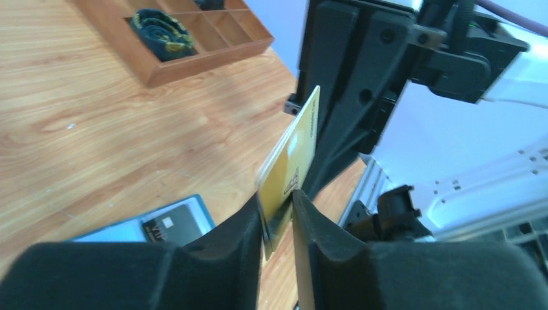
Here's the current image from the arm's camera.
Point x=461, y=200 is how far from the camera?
About 392mm

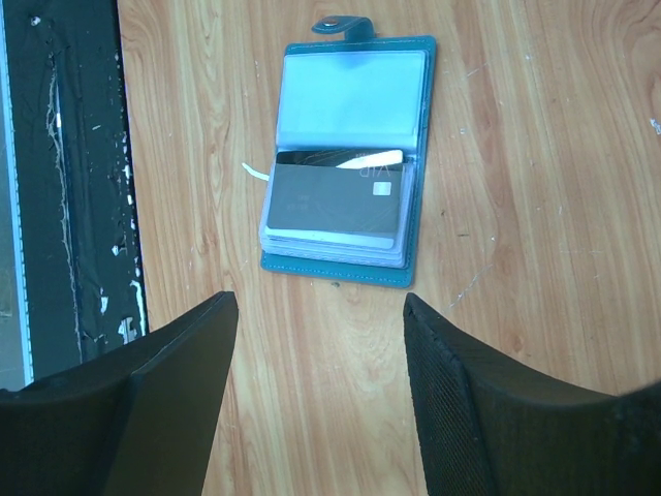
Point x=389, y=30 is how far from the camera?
About 292mm

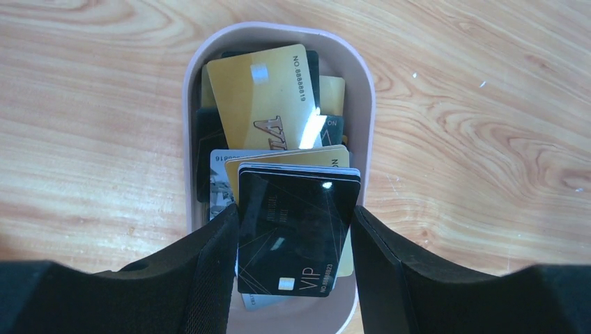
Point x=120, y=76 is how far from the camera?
About 169mm

